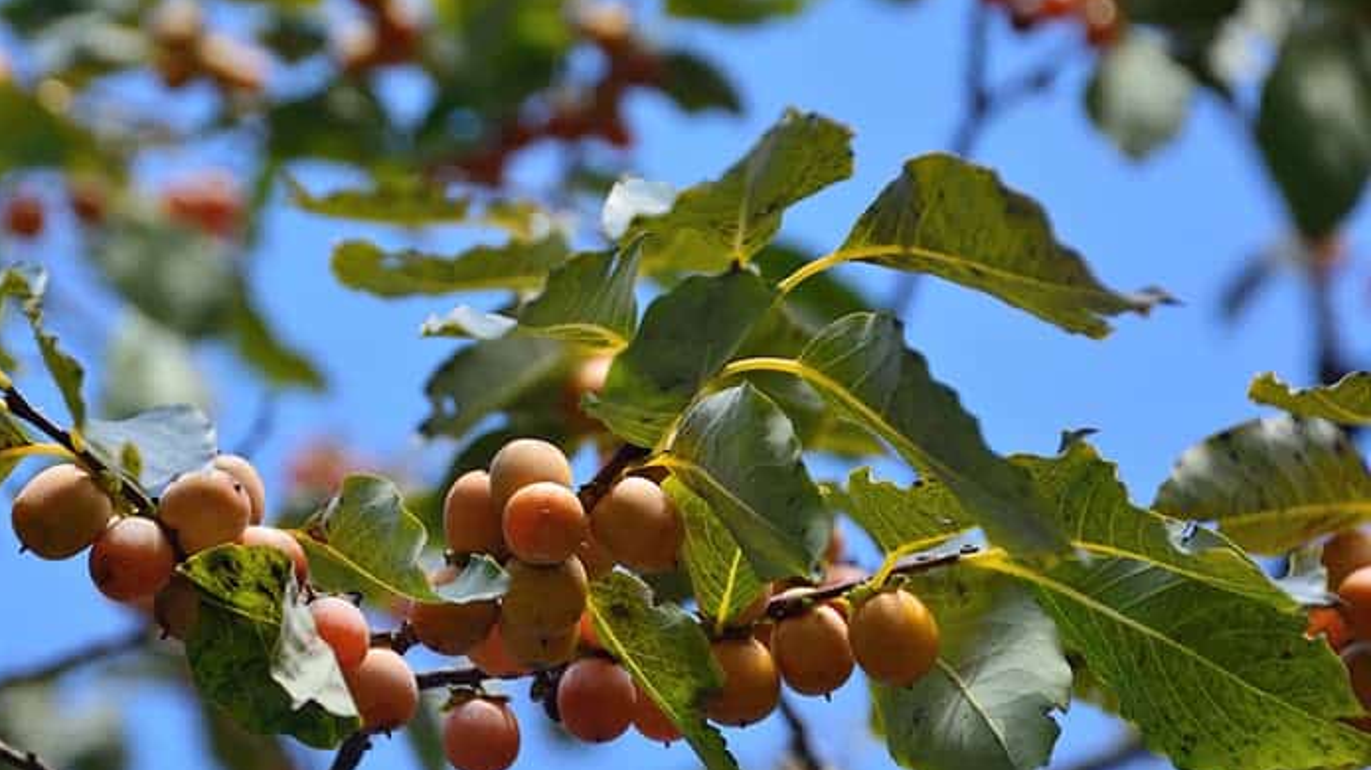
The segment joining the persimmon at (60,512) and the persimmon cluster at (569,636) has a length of 9.9 centimetres.
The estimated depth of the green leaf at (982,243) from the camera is 57.1 centimetres.
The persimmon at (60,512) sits 57.6 centimetres from the camera.
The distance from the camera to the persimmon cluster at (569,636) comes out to 59.1 centimetres.
